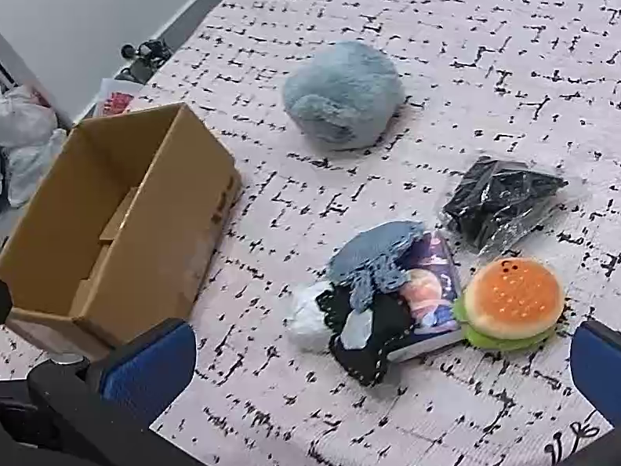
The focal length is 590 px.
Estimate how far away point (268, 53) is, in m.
0.631
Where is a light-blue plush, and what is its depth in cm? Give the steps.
Location: (344, 98)
Endpoints: (306, 135), (385, 56)
Apparent span = sqrt((385 - 306)**2 + (135 - 56)**2) = 112 px
Real span ~ 9.0 cm
Distance = focal length * real span / apparent span = 590 * 9.0 / 112 = 47.4 cm
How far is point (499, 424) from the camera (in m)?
0.300
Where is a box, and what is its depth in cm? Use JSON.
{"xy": [109, 286], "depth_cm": 36.3}
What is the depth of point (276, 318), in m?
0.399
